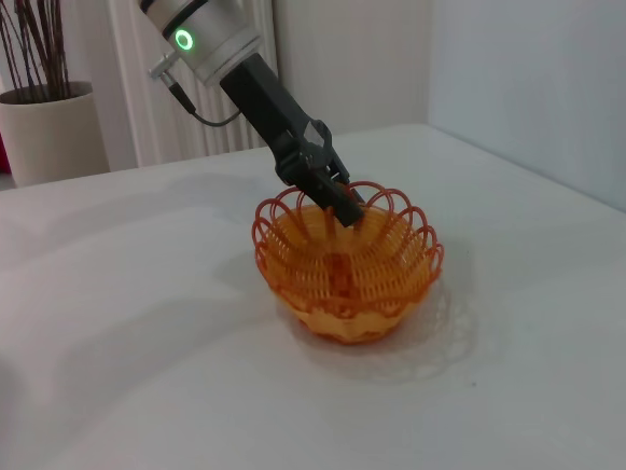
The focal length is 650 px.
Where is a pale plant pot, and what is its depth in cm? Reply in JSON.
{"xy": [51, 139], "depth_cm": 199.3}
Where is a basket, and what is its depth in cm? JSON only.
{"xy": [352, 280], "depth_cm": 43.5}
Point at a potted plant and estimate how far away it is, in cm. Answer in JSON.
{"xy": [46, 118], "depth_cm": 196.2}
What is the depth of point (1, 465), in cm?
33.4
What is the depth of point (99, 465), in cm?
33.2
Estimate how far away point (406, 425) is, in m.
0.35
